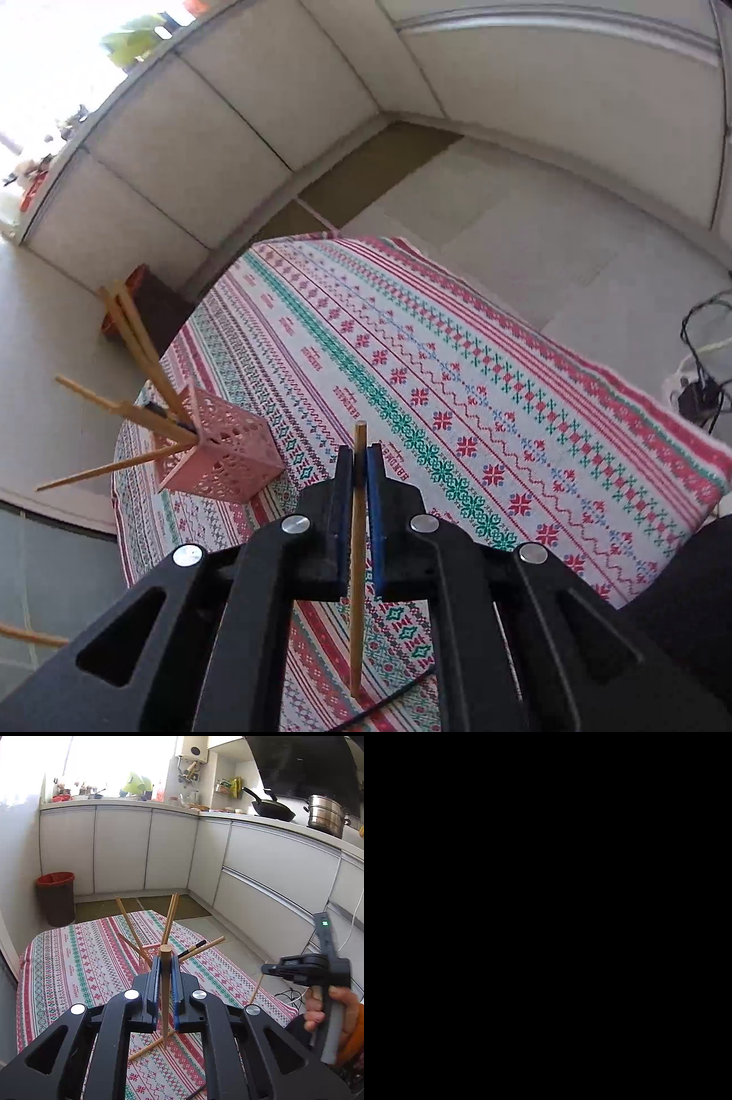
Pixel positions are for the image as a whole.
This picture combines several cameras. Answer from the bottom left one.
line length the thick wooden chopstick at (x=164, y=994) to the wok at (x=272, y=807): 121.5 cm.
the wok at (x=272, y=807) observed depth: 83.9 cm.
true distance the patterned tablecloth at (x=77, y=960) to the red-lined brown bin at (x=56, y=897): 62.2 cm.
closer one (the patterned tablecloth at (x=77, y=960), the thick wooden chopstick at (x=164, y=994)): The thick wooden chopstick.
